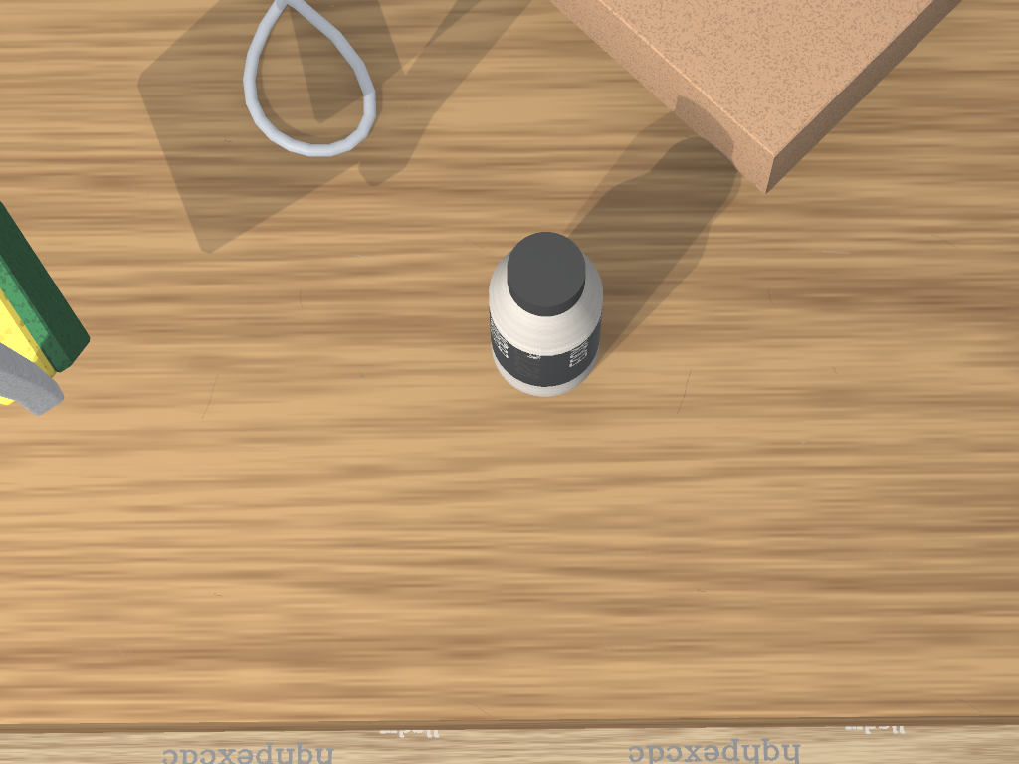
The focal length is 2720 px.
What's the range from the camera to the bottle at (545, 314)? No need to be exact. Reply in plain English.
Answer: The bottle at (545, 314) is at a depth of 1038 mm.
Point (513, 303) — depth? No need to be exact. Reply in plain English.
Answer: From the lens, point (513, 303) is about 1045 mm away.
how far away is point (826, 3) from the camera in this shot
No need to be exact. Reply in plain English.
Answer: Judging by eye, point (826, 3) is 1119 mm from the camera.
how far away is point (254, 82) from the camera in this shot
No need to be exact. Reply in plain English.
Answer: Along the camera's viewing axis, point (254, 82) is 1157 mm out.
